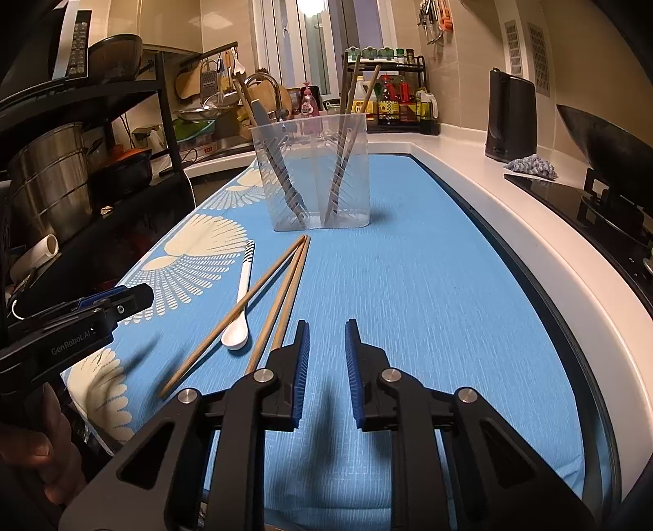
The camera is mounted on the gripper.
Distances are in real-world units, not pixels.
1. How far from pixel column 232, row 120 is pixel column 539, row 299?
Approx. 144.3cm
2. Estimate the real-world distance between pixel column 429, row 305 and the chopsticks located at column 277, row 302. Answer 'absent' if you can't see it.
Approx. 13.4cm
